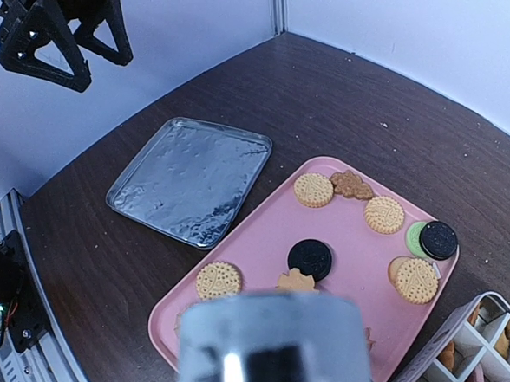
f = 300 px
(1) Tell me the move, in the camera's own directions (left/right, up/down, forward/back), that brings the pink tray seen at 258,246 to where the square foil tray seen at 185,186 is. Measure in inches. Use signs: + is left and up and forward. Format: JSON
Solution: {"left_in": 4.0, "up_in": 2.7, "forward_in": 2.1}
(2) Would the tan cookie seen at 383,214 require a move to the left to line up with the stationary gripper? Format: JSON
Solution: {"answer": true}
